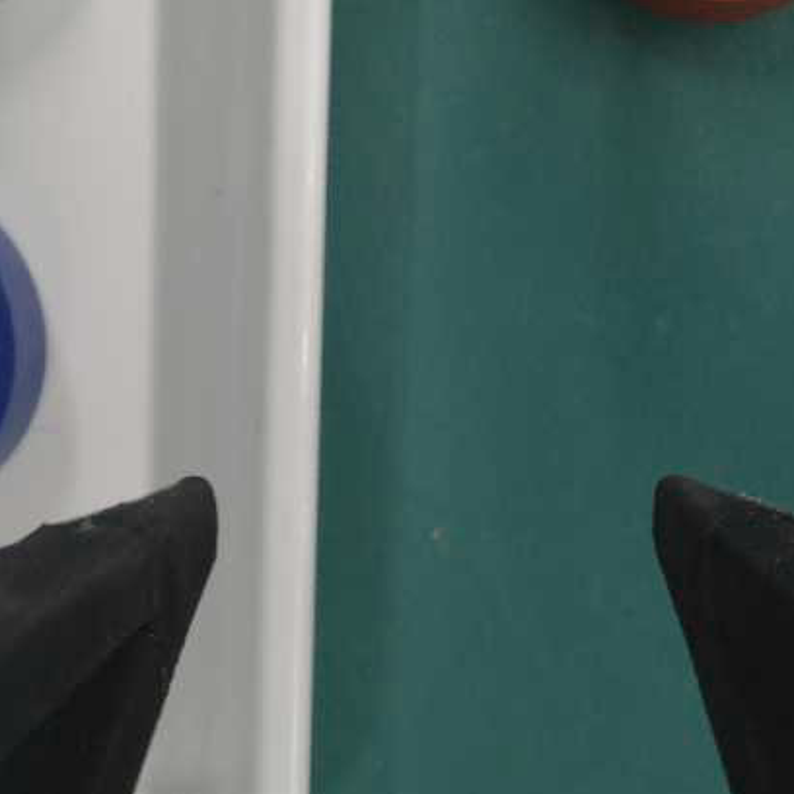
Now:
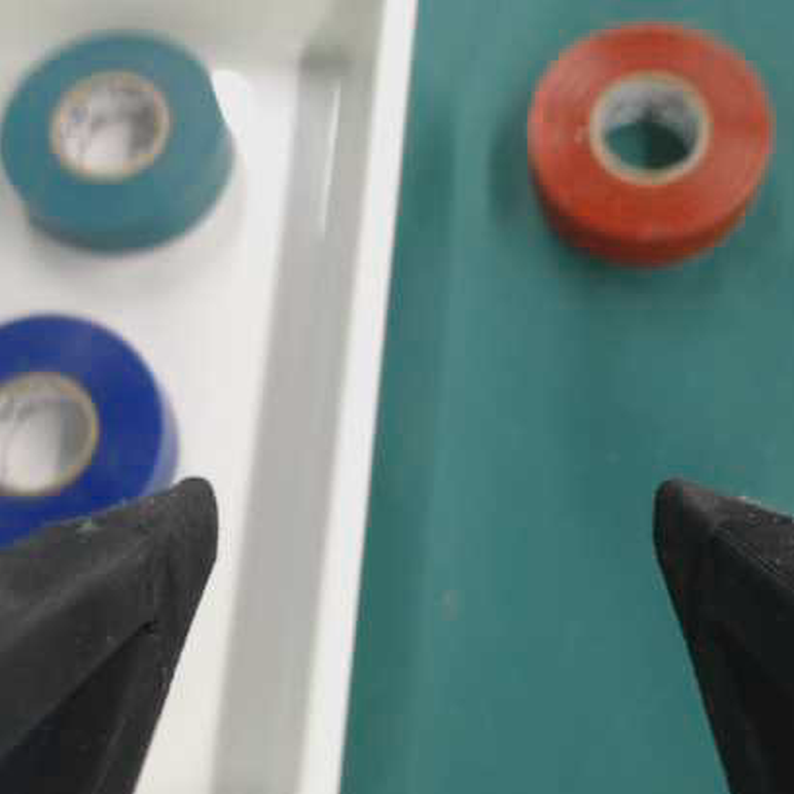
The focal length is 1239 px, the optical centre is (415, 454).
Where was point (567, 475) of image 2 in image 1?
[597, 355]
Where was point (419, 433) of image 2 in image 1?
[387, 298]
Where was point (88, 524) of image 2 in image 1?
on the gripper
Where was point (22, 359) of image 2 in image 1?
out of view
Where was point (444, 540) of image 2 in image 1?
[430, 452]
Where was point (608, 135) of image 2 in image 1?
out of view
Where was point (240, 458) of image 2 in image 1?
[136, 345]
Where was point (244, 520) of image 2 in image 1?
[151, 435]
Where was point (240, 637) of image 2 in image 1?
hidden
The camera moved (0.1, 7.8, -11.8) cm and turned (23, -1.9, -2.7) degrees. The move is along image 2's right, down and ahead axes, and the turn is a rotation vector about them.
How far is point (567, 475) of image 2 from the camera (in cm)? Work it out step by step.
In image 1: (597, 355)
Lens distortion: small
Without the rotation = (597, 355) rotated by (-23, 1.9, 2.7) degrees = (643, 878)
Parallax in y = 878 - 475 = 403 px
Pixels from centre = 878 - 454 = 424 px
Depth = (focal length * move down - pixels from centre * move ahead) / parallax = (1239 * 7.8 - 424 * (-11.8)) / 403 = (9664.2 - (-5003.2)) / 403 = 14667.4 / 403 = 36.4 cm
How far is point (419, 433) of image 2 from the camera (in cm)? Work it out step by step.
In image 1: (387, 298)
Lens distortion: small
Without the rotation = (387, 298) rotated by (-23, 1.9, 2.7) degrees = (424, 805)
Parallax in y = 805 - 433 = 372 px
Pixels from centre = 805 - 454 = 351 px
Depth = (focal length * move down - pixels from centre * move ahead) / parallax = (1239 * 7.8 - 351 * (-11.8)) / 372 = (9664.2 - (-4141.8)) / 372 = 13806 / 372 = 37.1 cm
